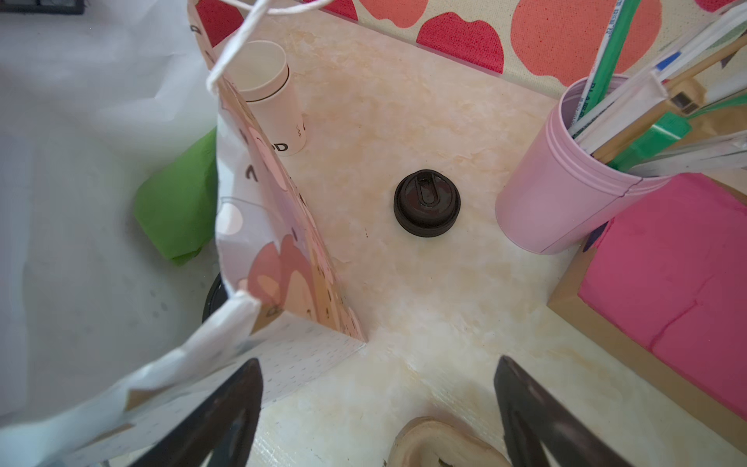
In the approach direction, what's the distance between the fingertips and the loose black lid @ (426, 202) (centimetres)?
Answer: 25.8 centimetres.
The loose black lid @ (426, 202), left or right of the fingertips, and how much (centimetres)?
Answer: Right 6.5 centimetres.
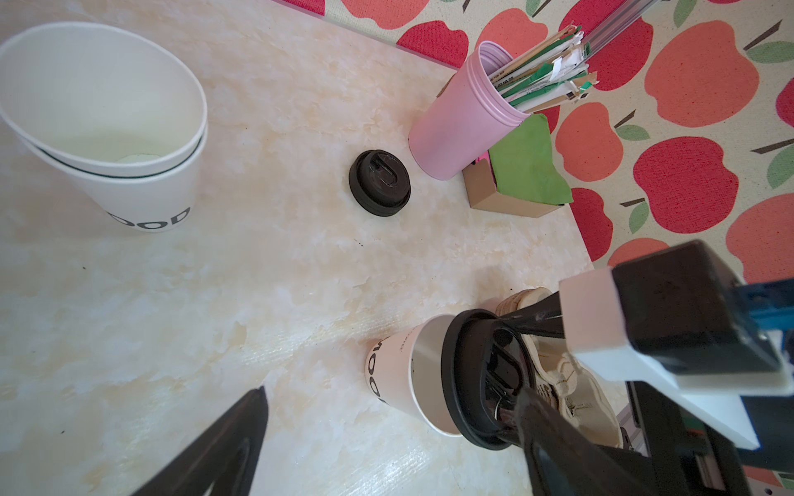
In the approach direction, what's the distance between the fingertips and the white paper cup @ (397, 377) (centimetres)?
Answer: 9.7 centimetres.
The spare black lid @ (379, 182), left or right of the fingertips, and how much (centimetres)?
Answer: Left 1.6 centimetres.
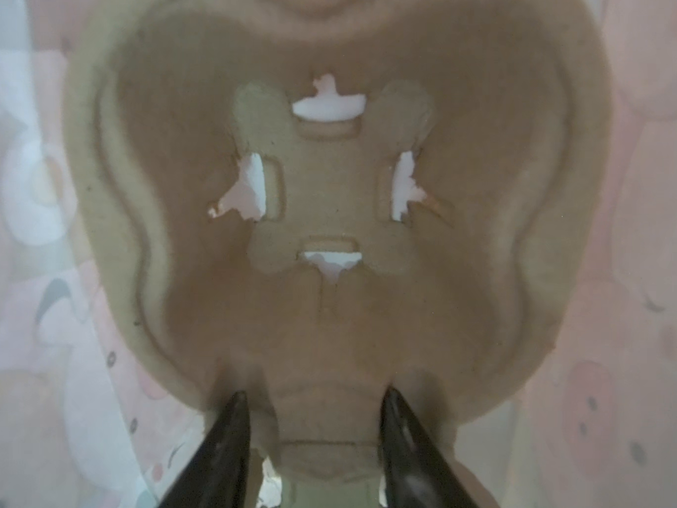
In the approach direction, what's the distance between the fingertips and the tan pulp carrier @ (338, 224) (centimetres)?
Answer: 4.8 centimetres.
The tan pulp carrier @ (338, 224), left or right of the fingertips, and how much (centimetres)?
Answer: Right 0.9 centimetres.
